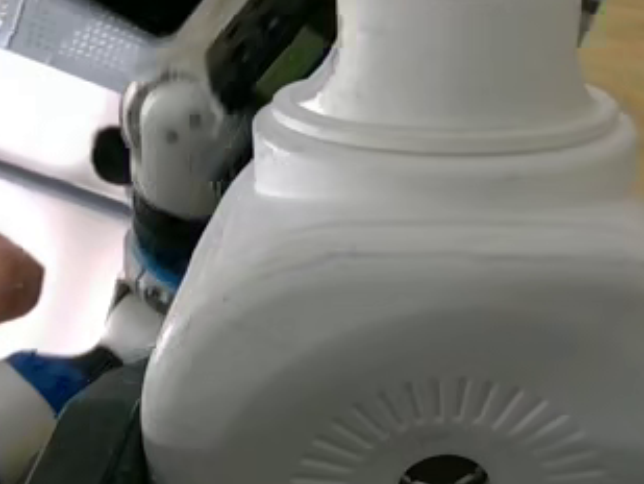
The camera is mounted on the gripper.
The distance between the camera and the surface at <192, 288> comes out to 0.072 m.
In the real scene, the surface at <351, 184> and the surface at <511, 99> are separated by 0.015 m, point to point.
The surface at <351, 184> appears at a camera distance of 0.070 m.
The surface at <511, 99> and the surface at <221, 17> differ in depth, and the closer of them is the surface at <511, 99>.
